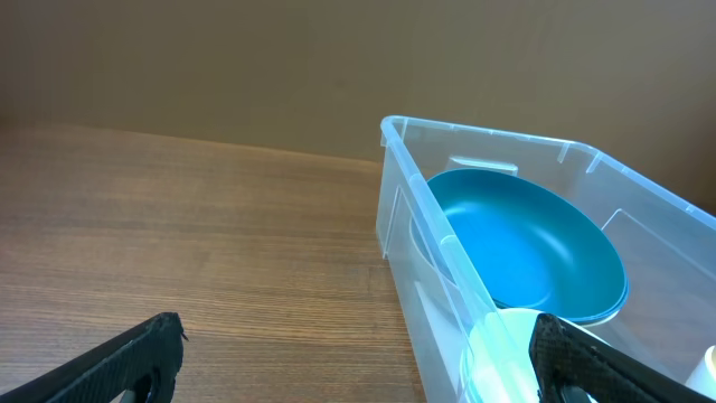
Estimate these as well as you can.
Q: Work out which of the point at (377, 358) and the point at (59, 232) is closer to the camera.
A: Weighing the point at (377, 358) against the point at (59, 232) for camera distance, the nearer is the point at (377, 358).
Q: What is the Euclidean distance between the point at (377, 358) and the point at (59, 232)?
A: The segment joining the point at (377, 358) and the point at (59, 232) has a length of 33.1 centimeters.
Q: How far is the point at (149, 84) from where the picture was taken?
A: From the lens, the point at (149, 84) is about 53.7 centimeters away.
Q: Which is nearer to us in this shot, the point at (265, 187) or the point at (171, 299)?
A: In the comparison between the point at (265, 187) and the point at (171, 299), the closer to the camera is the point at (171, 299).
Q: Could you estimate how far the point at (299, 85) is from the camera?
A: Judging by eye, the point at (299, 85) is 55.5 centimeters from the camera.
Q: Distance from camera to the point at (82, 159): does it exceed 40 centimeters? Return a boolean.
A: true
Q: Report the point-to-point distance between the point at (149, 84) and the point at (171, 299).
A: In the real scene, the point at (149, 84) and the point at (171, 299) are separated by 37.8 centimeters, point to point.
